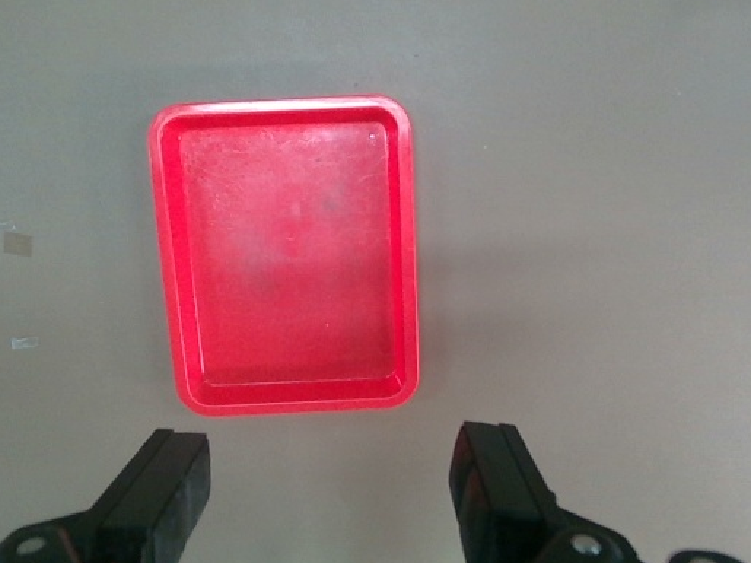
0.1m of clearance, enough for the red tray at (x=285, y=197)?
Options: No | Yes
No
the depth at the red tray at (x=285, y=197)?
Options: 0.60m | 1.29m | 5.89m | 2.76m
0.60m
